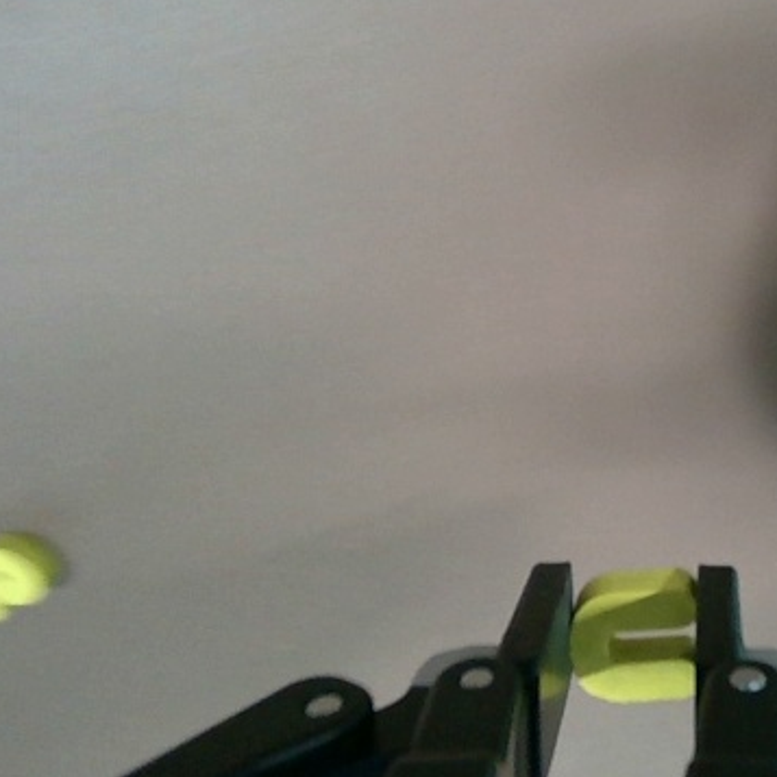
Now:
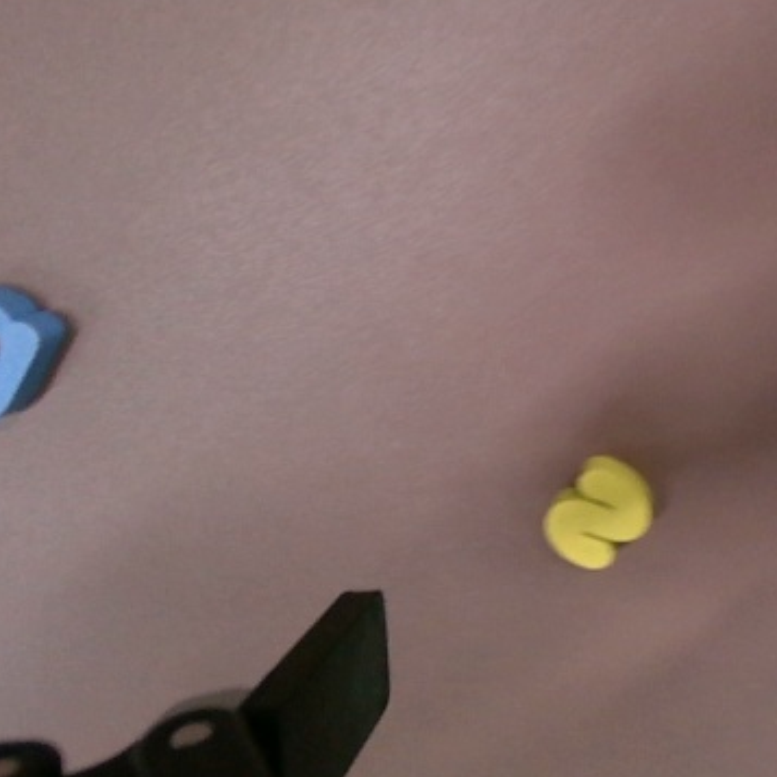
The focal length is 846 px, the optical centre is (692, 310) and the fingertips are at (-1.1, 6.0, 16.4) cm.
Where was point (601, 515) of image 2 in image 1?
[2, 581]
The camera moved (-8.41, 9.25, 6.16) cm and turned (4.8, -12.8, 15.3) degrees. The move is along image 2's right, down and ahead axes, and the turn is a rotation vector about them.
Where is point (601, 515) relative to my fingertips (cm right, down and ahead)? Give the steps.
Same point in image 1: (2, 581)
Lens distortion: small
Without the rotation = (2, 581) rotated by (-4.8, 12.8, -15.3) degrees = (343, 755)
Disparity in x = 343 - 601 = -258 px
Pixels from centre = 343 - 692 = -349 px
Depth = (focal length * move right - pixels from centre * move ahead) / disparity = (846 * (-8.41) - (-349) * 6.16) / (-258) = (-7114.86 - (-2149.84)) / (-258) = -4965.02 / (-258) = 19.2 cm
Right of the camera = (x - centre x) * depth / focal length = (601 - 692) * 19.2 / 846 = -2.1 cm
Down from the camera = (y - centre y) * depth / focal length = (515 - 310) * 19.2 / 846 = 4.7 cm
Offset = (right, down, depth) - fingertips = (-2.1, 4.7, 19.2) - (-1.1, 6.0, 16.4) = (-1.0, -1.3, 2.8) cm
Between the fingers? no
